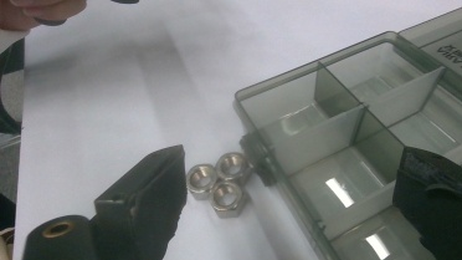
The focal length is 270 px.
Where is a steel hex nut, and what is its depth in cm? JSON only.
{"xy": [229, 195], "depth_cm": 17.7}
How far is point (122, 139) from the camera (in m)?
0.216
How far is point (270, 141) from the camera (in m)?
0.200
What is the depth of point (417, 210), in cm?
8.0
